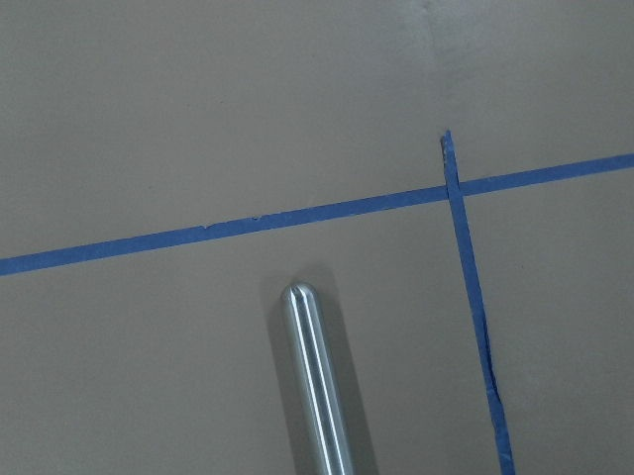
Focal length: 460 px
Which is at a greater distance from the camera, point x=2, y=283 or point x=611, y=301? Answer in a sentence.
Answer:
The more distant is point x=611, y=301.
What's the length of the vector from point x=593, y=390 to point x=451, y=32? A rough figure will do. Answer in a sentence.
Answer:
My estimate is 0.27 meters.
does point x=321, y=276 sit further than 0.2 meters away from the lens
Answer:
yep
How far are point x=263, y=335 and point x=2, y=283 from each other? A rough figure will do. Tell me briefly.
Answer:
~0.16 meters
